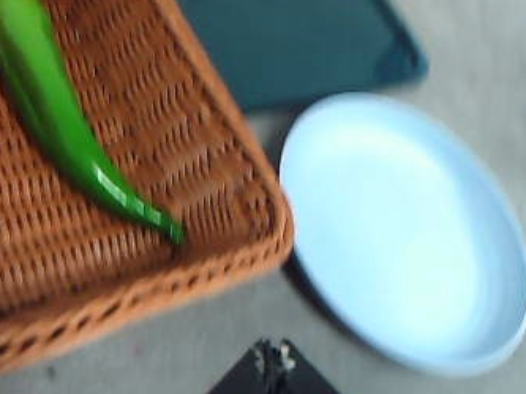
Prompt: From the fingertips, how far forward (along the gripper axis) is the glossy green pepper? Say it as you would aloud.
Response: twenty-four centimetres

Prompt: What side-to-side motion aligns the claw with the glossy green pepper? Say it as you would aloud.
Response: left by eleven centimetres

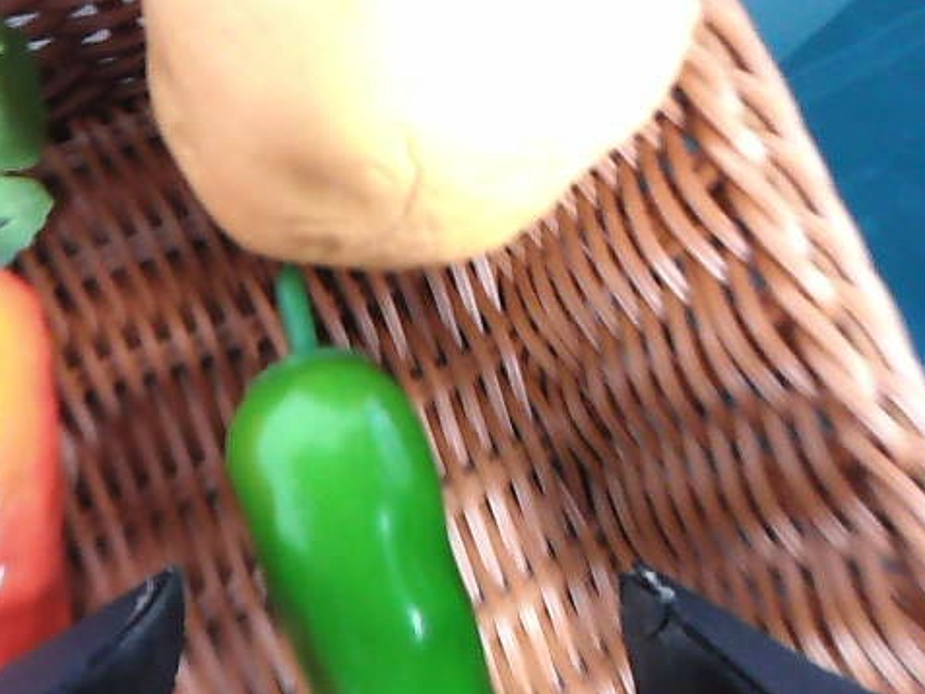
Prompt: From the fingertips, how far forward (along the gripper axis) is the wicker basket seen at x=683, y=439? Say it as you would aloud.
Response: two centimetres

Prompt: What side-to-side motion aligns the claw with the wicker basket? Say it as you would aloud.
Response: right by five centimetres

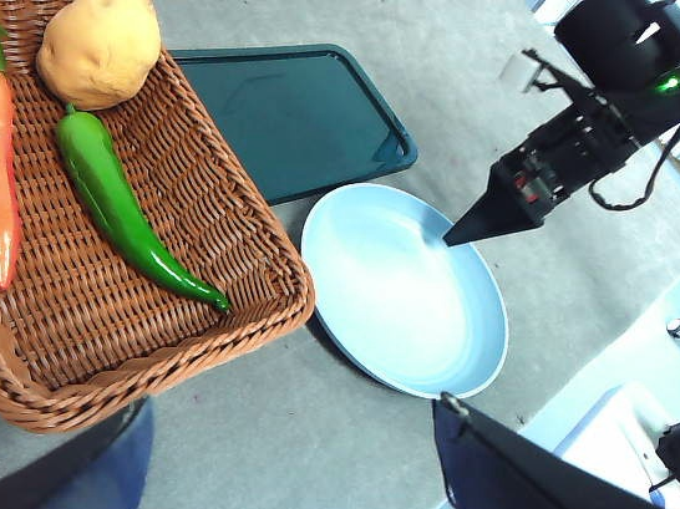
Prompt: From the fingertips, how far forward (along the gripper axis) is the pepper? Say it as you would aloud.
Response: twenty-three centimetres

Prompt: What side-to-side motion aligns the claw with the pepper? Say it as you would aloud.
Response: left by eleven centimetres

